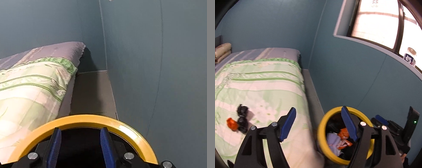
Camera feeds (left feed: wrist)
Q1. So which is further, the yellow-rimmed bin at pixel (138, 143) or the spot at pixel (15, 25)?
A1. spot at pixel (15, 25)

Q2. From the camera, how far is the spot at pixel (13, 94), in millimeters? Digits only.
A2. 423

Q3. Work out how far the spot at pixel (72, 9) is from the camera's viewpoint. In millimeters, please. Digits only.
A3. 1442

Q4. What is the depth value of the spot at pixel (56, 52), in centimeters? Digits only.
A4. 112.8

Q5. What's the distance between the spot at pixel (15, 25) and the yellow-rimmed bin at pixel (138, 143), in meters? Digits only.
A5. 1.980

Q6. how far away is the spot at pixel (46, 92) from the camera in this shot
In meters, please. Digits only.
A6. 0.483

